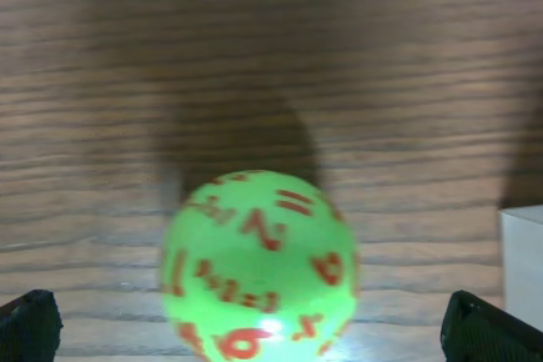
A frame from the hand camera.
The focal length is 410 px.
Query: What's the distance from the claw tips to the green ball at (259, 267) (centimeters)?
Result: 1.4 centimeters.
